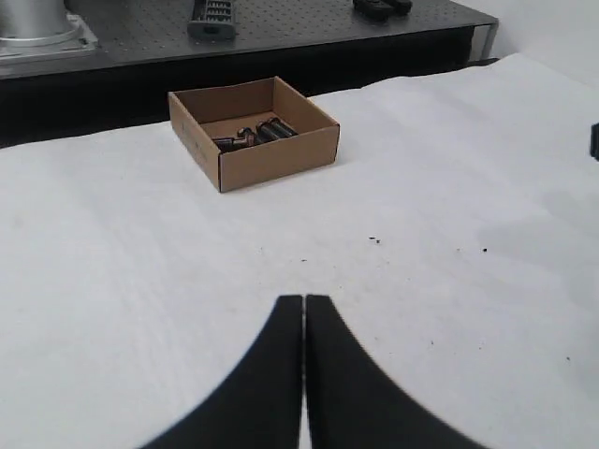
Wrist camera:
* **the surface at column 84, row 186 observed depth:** 47.5 cm.
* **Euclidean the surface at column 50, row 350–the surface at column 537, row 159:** 57.0 cm.
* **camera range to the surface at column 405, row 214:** 48.1 cm.
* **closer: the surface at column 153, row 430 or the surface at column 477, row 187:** The surface at column 153, row 430.
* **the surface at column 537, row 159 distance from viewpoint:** 59.4 cm.
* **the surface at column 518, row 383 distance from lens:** 33.3 cm.
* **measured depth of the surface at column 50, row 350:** 32.5 cm.
